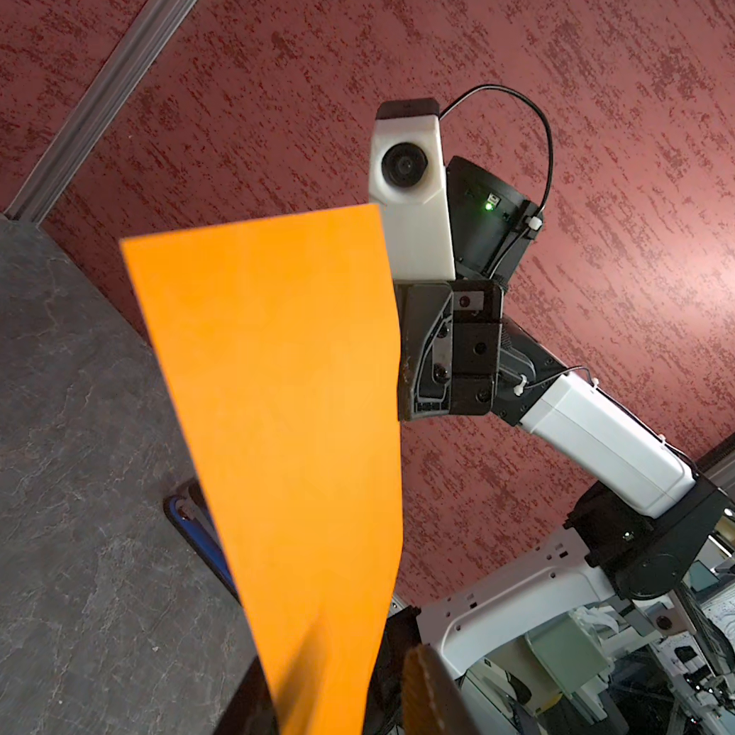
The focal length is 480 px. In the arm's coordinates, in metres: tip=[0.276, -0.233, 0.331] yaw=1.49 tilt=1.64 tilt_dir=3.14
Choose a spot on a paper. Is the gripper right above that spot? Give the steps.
Paper: pixel (267, 299)
Going straight down, the gripper lands at: (335, 678)
Gap right in the image ≈ -0.057 m
Gap up in the image ≈ -0.002 m
Image right, in the arm's axes = (cos(yaw), sin(yaw)) = (cos(1.49), sin(1.49)) = (0.081, 0.997)
Image up, in the arm's axes = (-sin(yaw), cos(yaw)) = (-0.997, 0.081)
Move = gap right * image right + gap up * image up = -0.057 * (0.081, 0.997) + (-0.002) * (-0.997, 0.081) = (-0.003, -0.057) m
Target = tip + move = (0.276, -0.233) + (-0.003, -0.057) = (0.273, -0.290) m
Length of the move = sqrt((-0.003)^2 + (-0.057)^2) = 0.057 m
Lined up (within 0.02 m)? 0.057 >= 0.02, so no
